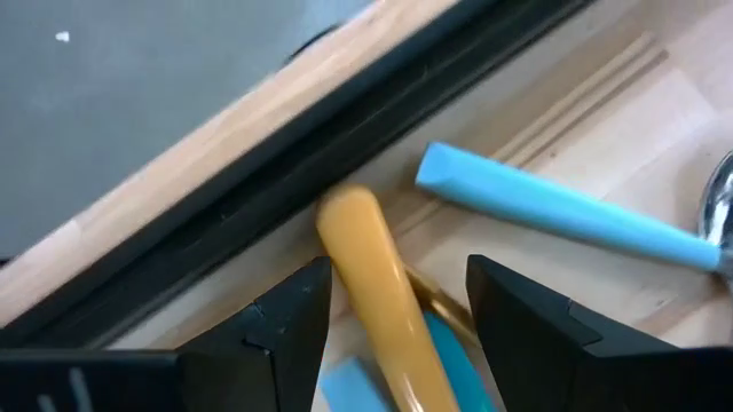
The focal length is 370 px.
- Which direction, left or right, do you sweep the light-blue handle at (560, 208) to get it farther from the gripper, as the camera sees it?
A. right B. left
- A
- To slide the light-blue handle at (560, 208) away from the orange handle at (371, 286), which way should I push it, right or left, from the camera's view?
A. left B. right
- B
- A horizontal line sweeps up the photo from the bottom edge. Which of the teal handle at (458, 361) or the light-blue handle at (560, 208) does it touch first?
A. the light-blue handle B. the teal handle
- B
